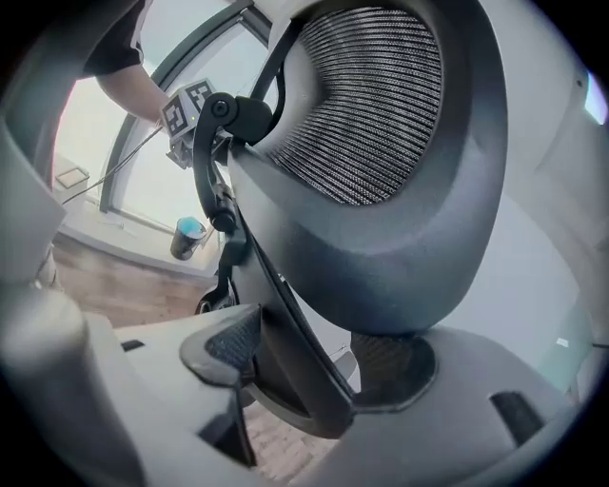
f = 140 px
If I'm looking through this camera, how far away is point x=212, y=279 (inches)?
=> 43.6 in
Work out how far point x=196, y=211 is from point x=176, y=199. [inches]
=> 7.7 in
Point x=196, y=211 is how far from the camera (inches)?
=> 40.7 in
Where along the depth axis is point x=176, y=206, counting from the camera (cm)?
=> 90.3 cm
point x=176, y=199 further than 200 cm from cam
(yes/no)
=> no
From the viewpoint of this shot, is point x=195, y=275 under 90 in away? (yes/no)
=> yes
